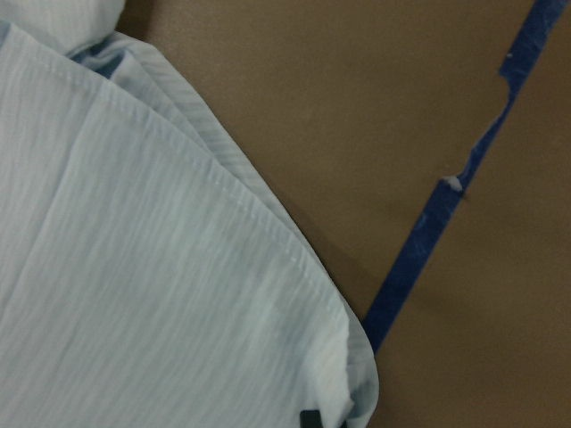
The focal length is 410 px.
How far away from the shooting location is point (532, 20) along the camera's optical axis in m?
0.147

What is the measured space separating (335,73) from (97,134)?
0.098m

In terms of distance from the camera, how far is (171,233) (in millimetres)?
165

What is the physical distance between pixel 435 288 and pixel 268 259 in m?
0.063

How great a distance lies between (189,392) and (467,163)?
13.8 centimetres

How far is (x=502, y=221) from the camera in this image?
5.81 inches

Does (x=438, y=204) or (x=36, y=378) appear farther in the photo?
(x=36, y=378)

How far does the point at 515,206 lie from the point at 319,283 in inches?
2.95

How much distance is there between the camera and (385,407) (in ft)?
0.503

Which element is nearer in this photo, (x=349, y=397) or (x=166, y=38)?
(x=349, y=397)

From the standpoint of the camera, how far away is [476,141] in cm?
14.9

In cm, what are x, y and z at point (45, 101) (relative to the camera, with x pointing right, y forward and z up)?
(-10.2, 17.3, 4.7)

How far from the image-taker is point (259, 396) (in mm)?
158

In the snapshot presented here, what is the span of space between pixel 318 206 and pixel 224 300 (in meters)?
0.052

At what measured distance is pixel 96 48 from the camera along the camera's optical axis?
0.170 meters

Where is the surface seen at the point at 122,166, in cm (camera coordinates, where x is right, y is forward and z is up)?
(-6.6, 16.7, 1.9)

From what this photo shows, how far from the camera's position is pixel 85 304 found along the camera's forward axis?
6.68 inches

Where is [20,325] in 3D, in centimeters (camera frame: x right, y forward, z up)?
(-11.3, 17.4, -4.8)

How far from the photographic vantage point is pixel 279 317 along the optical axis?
15.7cm
